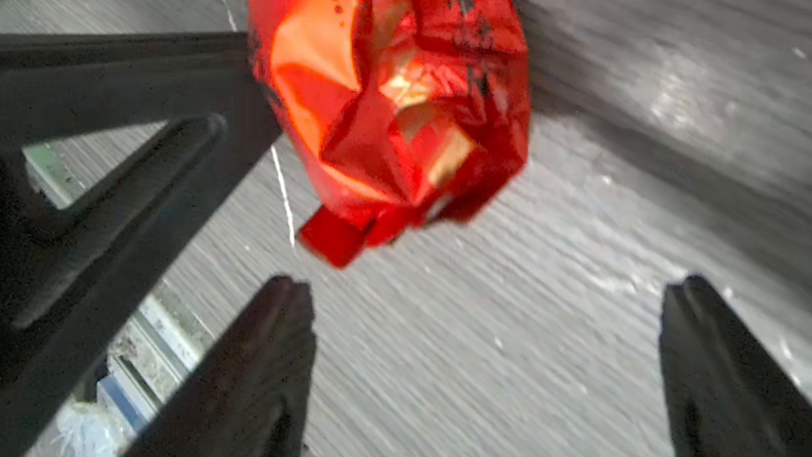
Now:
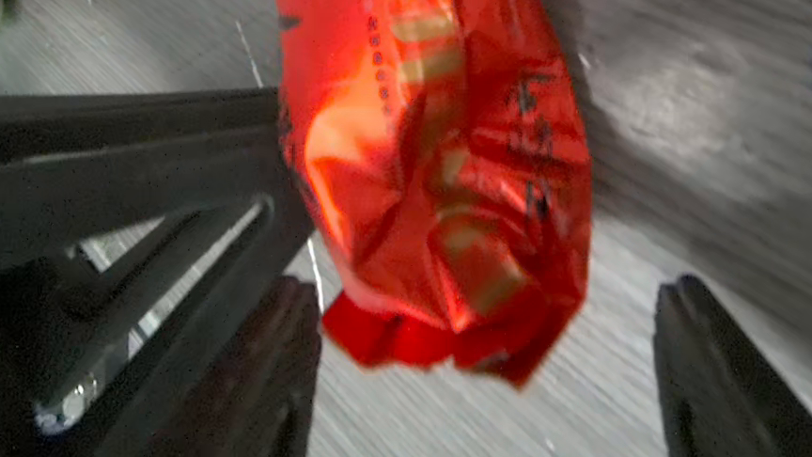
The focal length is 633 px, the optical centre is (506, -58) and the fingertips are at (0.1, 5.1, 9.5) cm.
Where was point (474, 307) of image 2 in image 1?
[428, 177]
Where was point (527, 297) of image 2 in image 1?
[475, 160]
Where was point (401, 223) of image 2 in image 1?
[361, 117]
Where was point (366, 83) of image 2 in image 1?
out of view
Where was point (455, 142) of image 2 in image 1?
[404, 42]
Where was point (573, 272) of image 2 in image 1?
[514, 138]
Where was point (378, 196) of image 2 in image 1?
[337, 94]
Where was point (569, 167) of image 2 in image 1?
[507, 56]
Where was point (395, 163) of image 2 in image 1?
[349, 59]
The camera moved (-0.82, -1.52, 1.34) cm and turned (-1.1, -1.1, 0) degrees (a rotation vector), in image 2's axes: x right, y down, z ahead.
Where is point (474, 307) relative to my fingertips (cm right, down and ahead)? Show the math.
In image 1: (428, 177)
Lens distortion: small
Without the rotation = (428, 177) rotated by (1.1, 1.1, 0) degrees = (441, 163)
Parallax in y = 163 - 307 = -144 px
Pixels from centre = 163 - (-58) = 221 px
Depth = (focal length × move down - pixels from centre × move ahead) / parallax = (633 × (-1.52) - 221 × 1.34) / (-144) = (-962.16 - 296.14) / (-144) = -1258.3 / (-144) = 8.7 cm
Right of the camera ≈ -0.4 cm
Down from the camera ≈ 4.7 cm
From the fingertips = (right, down, depth) - fingertips = (-0.4, 4.7, 8.7) - (0.1, 5.1, 9.5) = (-0.5, -0.4, -0.8) cm
If I closed now, would that point be between the fingertips? yes
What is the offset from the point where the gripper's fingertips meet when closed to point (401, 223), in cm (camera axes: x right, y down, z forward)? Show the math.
In image 1: (361, 117)
Lens distortion: small
Without the rotation = (361, 117) rotated by (1.1, 1.1, 0) degrees = (374, 103)
Parallax in y = 103 - 223 = -120 px
Pixels from centre = 103 - (-58) = 161 px
Depth = (focal length × move down - pixels from centre × move ahead) / parallax = (633 × (-1.52) - 161 × 1.34) / (-120) = (-962.16 - 215.74) / (-120) = -1177.9 / (-120) = 9.8 cm
Right of the camera ≈ -1.6 cm
Down from the camera ≈ 4.1 cm
From the fingertips = (right, down, depth) - fingertips = (-1.6, 4.1, 9.8) - (0.1, 5.1, 9.5) = (-1.7, -1.0, 0.3) cm
If I closed now, would that point be between the fingertips? maybe
